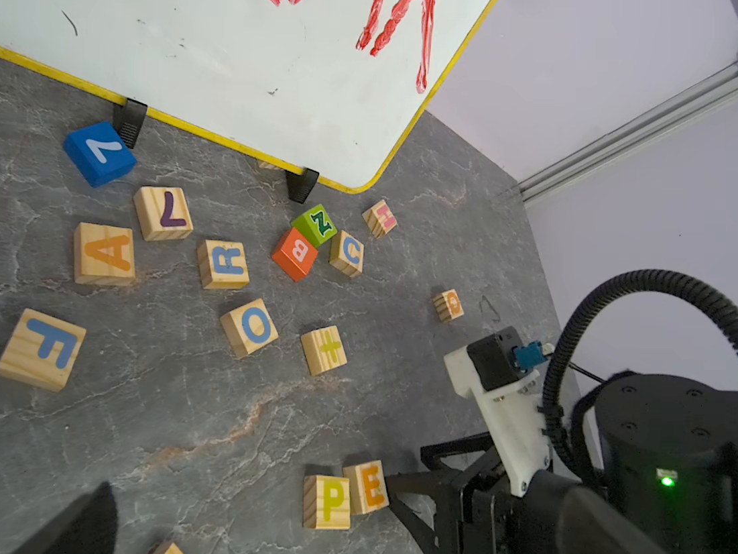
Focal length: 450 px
Point [488, 41] is how far from the block at [103, 252]? Measure in meters. Reply in plain English.
Taking depth into account, the block at [103, 252] and point [488, 41] are 0.576 meters apart.

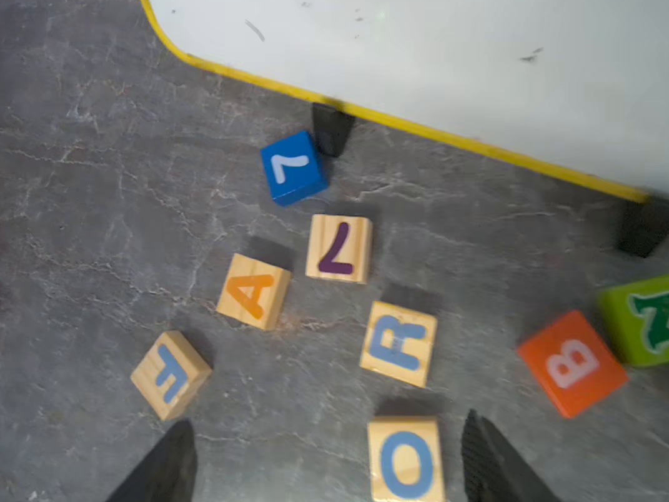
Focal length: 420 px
The block at [253, 292] is how far from point [257, 410]? Measure in meters. Reply in plain English.
Taking depth into account, point [257, 410] and the block at [253, 292] are 0.056 meters apart.

